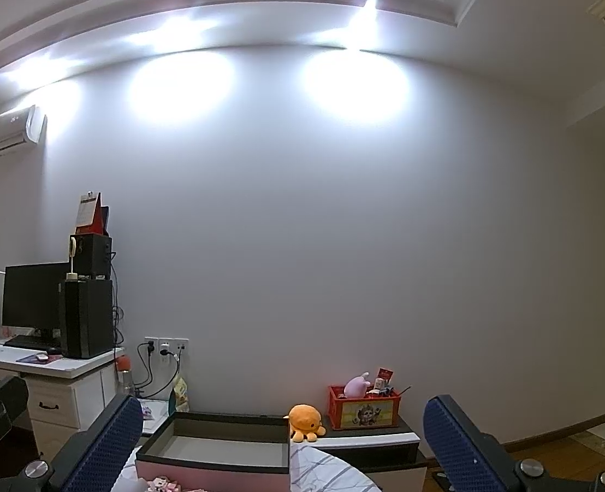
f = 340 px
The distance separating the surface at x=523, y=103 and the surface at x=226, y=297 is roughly 2.49 m.
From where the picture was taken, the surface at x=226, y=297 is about 1.64 m away.
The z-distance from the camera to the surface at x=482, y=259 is 1.78 m.
